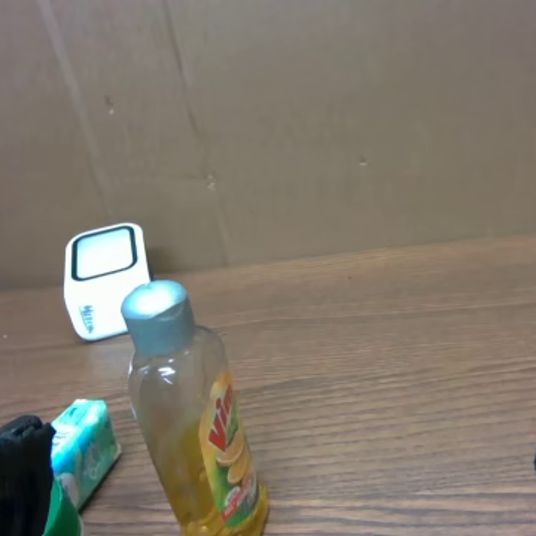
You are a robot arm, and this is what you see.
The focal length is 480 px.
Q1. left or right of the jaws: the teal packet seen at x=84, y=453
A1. My answer: left.

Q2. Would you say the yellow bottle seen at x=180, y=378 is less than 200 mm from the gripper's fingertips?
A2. Yes

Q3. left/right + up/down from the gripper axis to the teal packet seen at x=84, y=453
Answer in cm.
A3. It's 15.0 cm left and 17.6 cm down.

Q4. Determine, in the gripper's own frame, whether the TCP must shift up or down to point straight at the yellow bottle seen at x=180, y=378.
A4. Go down.

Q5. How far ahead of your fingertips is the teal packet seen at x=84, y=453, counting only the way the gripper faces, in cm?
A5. 16.7 cm in the pointing direction.

